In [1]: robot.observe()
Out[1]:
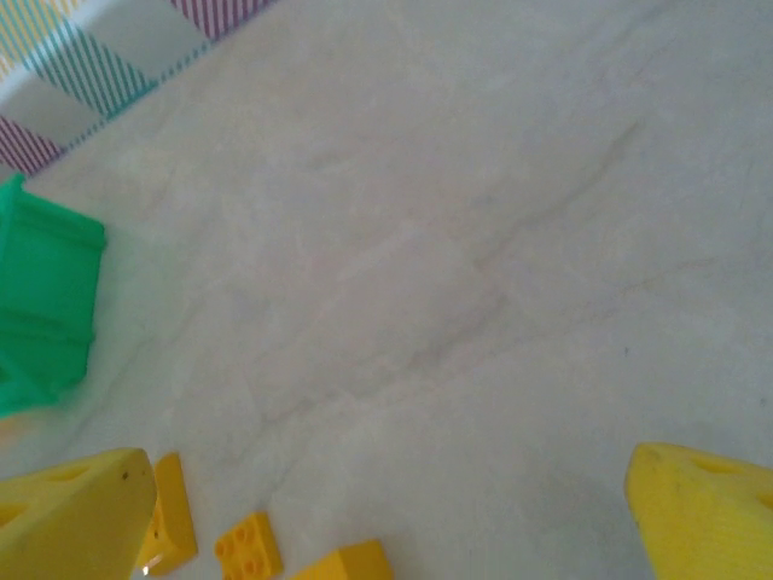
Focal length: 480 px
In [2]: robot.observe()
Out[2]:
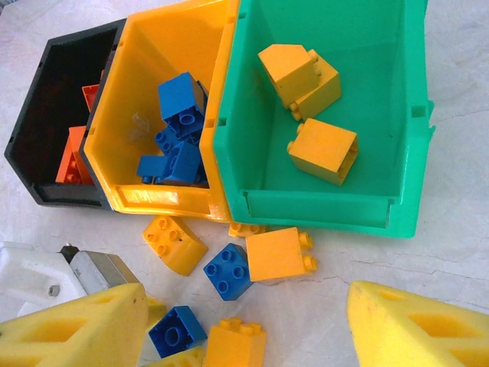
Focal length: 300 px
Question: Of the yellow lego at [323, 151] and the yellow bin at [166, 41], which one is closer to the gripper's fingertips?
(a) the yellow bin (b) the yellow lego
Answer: (b)

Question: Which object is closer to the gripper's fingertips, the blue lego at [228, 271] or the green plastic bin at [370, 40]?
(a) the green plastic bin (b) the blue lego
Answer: (b)

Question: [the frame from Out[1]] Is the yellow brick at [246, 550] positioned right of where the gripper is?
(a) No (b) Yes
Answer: (a)

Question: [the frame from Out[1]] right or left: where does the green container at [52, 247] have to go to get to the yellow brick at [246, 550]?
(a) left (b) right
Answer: (b)

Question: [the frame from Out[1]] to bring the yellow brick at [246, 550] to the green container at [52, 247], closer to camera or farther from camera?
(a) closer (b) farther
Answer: (b)

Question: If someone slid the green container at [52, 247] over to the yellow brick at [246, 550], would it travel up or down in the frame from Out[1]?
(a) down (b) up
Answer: (a)

